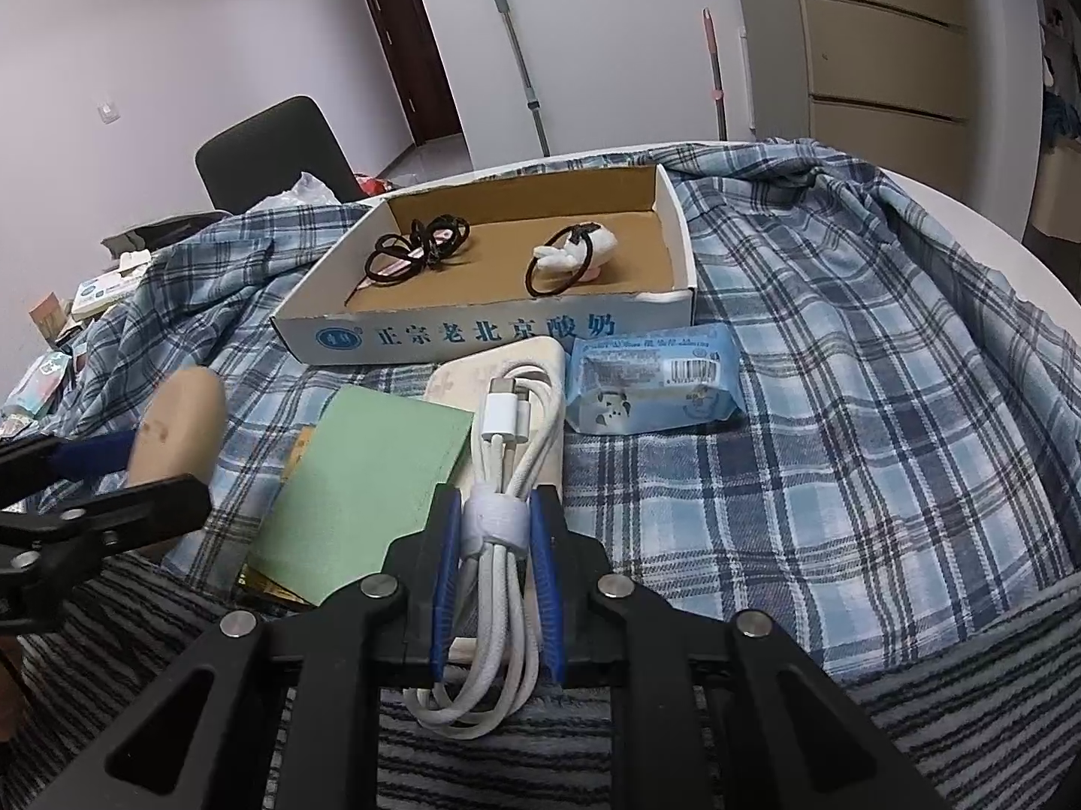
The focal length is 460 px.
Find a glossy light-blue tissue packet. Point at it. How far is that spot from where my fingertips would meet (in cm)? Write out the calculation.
Where the fingertips would meet: at (491, 506), depth ≈ 12.9 cm
Glossy light-blue tissue packet: at (652, 381), depth ≈ 17.6 cm
Forward = object depth - fingertip depth = 17.6 - 12.9 = 4.7 cm
Right of the fingertips ≈ 6.4 cm
Down from the fingertips ≈ -3.5 cm
Distance = √(forward² + right² + down²) = √(4.7² + 6.4² + (-3.5)²) = 8.7 cm
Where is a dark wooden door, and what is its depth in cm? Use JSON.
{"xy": [408, 36], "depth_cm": 314.1}
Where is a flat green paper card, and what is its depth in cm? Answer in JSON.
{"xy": [370, 479], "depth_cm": 17.2}
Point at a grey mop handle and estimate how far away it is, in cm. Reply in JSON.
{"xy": [513, 51], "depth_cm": 112.7}
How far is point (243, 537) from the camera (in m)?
0.200
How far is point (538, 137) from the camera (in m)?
1.313
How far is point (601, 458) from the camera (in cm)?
18.8
